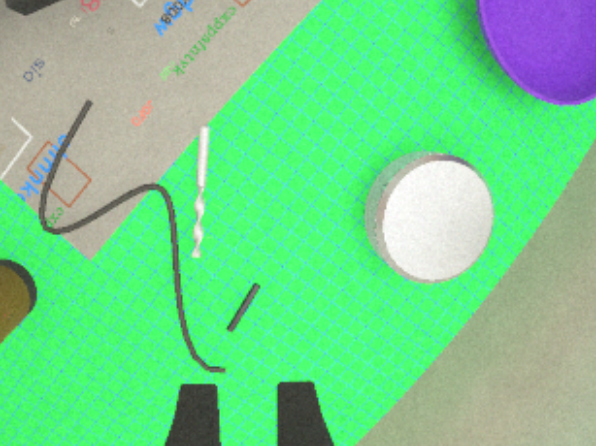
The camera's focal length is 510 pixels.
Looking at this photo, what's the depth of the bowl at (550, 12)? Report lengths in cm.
Roughly 32.7 centimetres

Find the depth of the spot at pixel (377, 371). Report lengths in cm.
Roughly 36.9 centimetres

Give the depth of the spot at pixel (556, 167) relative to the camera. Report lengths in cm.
Roughly 35.7 centimetres

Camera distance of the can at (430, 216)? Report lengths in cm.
Roughly 31.2 centimetres

